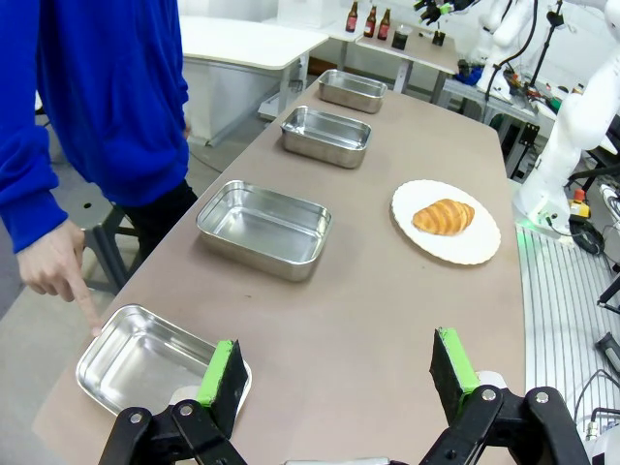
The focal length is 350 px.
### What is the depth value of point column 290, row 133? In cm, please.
Roughly 69.3 cm from the viewpoint.

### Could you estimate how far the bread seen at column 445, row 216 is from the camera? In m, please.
About 0.599 m.

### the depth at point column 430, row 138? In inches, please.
The camera is 34.3 in from point column 430, row 138.

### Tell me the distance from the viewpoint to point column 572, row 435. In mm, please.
64 mm from the camera.

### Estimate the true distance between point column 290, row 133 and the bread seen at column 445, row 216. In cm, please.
Estimated: 34.5 cm.

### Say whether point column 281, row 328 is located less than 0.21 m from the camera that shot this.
No

